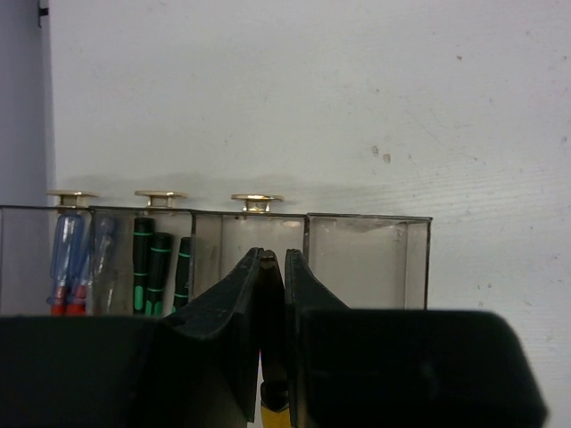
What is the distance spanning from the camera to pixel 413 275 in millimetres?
269

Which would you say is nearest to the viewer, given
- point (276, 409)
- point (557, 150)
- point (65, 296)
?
point (276, 409)

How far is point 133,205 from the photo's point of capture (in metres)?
0.309

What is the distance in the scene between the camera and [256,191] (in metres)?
0.292

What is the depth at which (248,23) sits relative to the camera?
298mm

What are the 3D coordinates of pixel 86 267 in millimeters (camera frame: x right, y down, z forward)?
(-175, 42, 300)

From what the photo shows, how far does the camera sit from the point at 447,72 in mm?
271

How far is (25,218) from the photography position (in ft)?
1.079

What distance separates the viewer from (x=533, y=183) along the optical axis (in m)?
0.259

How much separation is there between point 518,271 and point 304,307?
9.60 inches

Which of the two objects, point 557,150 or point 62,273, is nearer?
point 557,150

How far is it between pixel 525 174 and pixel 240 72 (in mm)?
242

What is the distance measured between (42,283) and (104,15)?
262 mm

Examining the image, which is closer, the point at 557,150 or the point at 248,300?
the point at 248,300

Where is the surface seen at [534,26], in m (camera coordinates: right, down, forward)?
(0.188, -0.147, 0.262)

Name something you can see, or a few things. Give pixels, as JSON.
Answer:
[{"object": "yellow handle", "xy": [272, 415]}]

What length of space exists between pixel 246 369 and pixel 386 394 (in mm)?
64

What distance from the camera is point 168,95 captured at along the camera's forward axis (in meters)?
0.308
